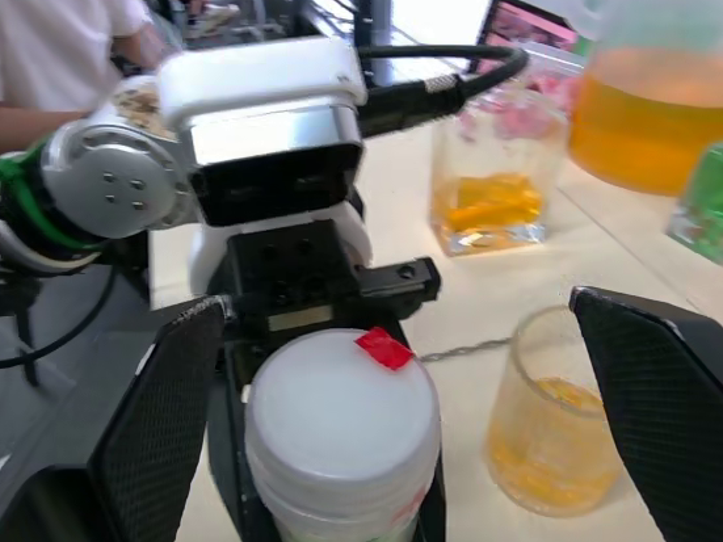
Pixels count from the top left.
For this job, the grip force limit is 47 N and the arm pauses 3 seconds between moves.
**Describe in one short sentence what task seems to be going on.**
A robot seems to be handling drinks at a table.

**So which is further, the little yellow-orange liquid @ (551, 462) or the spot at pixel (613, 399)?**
The little yellow-orange liquid @ (551, 462)

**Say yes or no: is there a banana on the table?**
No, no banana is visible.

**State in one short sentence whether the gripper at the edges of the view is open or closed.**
The gripper is open, with its fingers spread apart.

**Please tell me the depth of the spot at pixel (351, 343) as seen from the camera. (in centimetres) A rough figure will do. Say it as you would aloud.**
Eleven centimetres

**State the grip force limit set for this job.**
47 N

